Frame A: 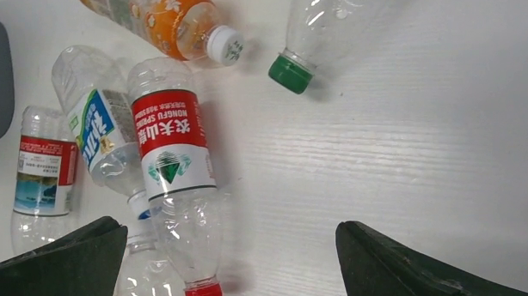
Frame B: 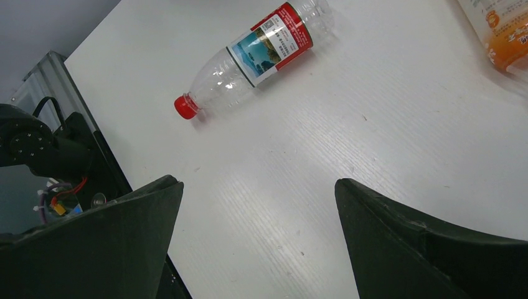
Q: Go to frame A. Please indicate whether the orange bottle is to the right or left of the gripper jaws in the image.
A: left
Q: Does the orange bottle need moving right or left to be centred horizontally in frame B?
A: left
